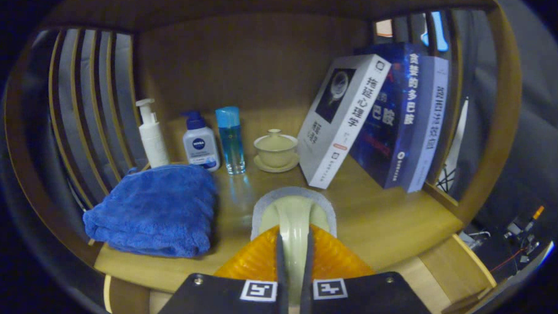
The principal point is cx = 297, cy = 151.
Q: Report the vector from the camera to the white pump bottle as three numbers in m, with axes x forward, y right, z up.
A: (0.301, -0.266, 0.037)
